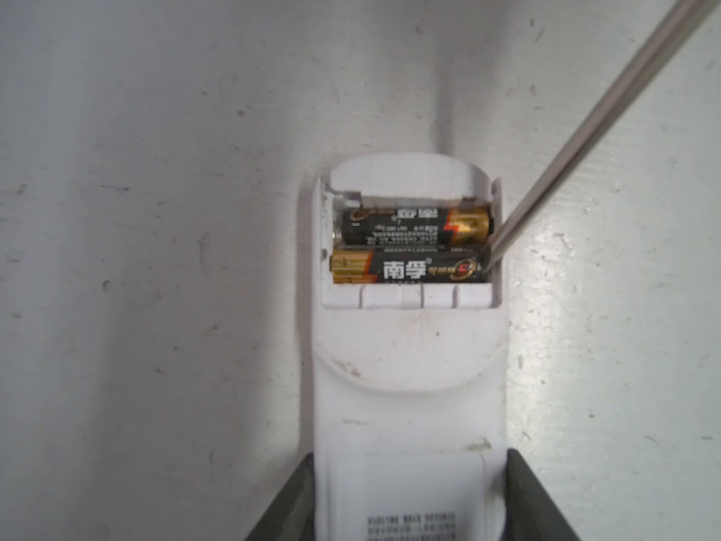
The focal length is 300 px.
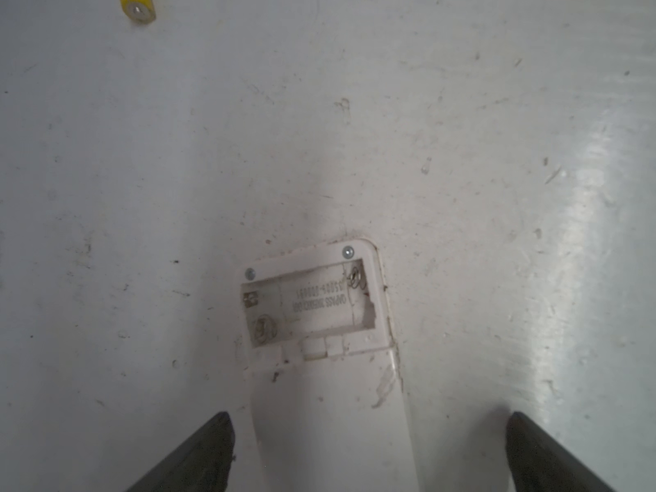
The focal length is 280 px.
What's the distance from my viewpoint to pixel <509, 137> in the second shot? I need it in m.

The camera is 0.086 metres from pixel <509, 137> in the second shot.

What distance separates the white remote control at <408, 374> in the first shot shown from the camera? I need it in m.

The camera is 0.076 metres from the white remote control at <408, 374> in the first shot shown.

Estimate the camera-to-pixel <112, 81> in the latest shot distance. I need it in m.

0.137 metres from the camera.

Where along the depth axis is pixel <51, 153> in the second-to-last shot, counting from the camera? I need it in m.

Around 0.115 metres.

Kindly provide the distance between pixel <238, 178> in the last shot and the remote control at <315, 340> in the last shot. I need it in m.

It's about 0.067 metres.

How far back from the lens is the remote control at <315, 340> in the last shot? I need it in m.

About 0.097 metres.

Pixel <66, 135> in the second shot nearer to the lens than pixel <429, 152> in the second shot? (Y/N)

N

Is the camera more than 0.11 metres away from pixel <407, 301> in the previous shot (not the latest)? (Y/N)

N

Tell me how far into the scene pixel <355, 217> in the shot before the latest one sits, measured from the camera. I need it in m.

Roughly 0.089 metres.

